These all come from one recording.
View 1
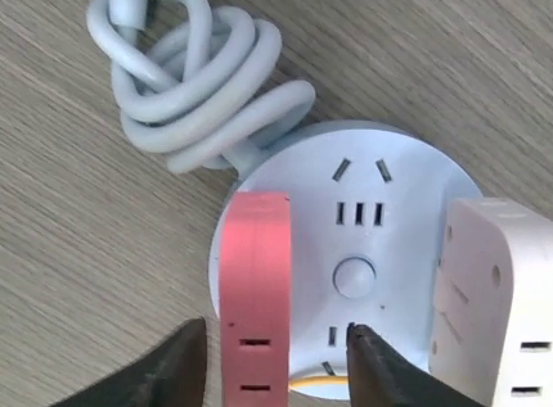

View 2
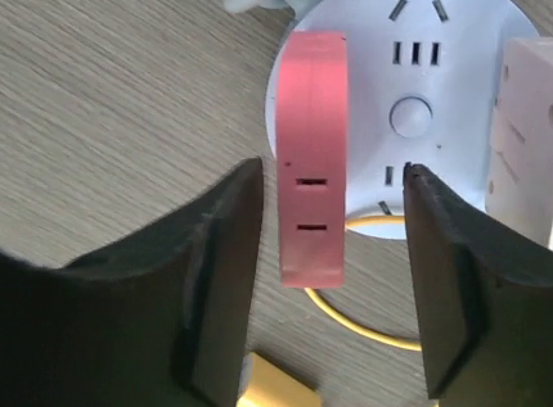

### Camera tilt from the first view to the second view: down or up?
Down.

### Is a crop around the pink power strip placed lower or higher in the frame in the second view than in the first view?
Higher.

